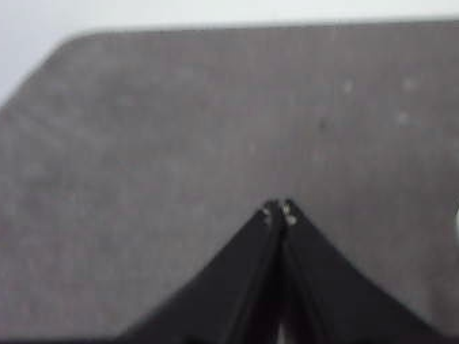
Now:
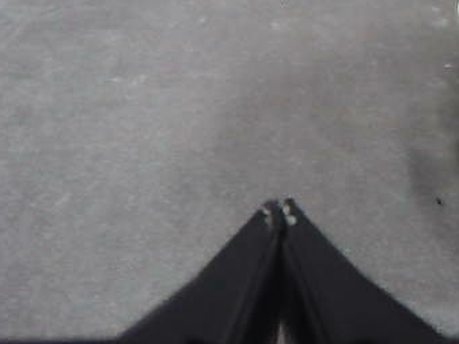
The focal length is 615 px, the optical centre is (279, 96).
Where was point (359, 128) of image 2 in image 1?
[387, 265]
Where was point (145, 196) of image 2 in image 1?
hidden
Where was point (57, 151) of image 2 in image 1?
[134, 279]
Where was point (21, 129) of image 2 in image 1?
[103, 257]
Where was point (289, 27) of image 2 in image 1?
[328, 159]
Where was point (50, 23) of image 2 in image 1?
[123, 151]
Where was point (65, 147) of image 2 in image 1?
[140, 275]
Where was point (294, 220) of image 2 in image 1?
on the gripper
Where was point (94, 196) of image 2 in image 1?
hidden
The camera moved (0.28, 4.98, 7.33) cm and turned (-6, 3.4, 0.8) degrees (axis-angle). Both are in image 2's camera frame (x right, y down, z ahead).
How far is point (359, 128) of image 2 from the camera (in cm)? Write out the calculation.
In image 1: (387, 265)
Lens distortion: small
Without the rotation = (387, 265) rotated by (6, -3.4, -0.8) degrees = (350, 195)
Parallax in y = 195 − 128 = 67 px
Pixels from centre = 195 − 96 = 99 px
Depth = (focal length × move down − pixels from centre × move ahead) / parallax = (615 × 4.98 − 99 × 7.33) / 67 = (3062.7 − 725.67) / 67 = 2337.03 / 67 = 34.9 cm
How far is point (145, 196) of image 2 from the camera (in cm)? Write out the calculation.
In image 1: hidden, so can't triangulate
Depth by eye ≈ 31.0 cm
